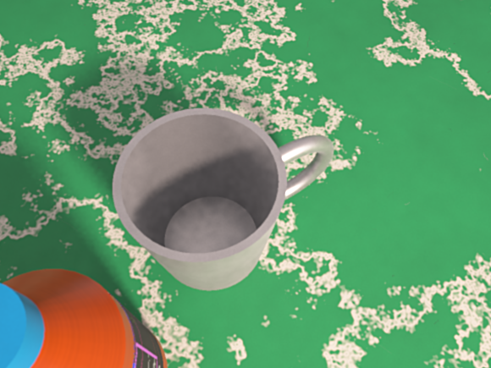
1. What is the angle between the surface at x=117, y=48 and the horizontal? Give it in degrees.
Approx. 0°.
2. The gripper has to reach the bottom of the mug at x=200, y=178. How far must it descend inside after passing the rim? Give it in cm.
Approx. 8.2 centimeters.
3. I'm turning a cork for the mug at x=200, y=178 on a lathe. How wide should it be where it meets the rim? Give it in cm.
Approx. 7.6 centimeters.
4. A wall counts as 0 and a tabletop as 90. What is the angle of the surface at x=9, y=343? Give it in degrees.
Approx. 90°.
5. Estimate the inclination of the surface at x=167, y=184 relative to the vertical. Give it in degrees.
Approx. 6°.
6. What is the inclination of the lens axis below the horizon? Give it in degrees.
Approx. 63°.
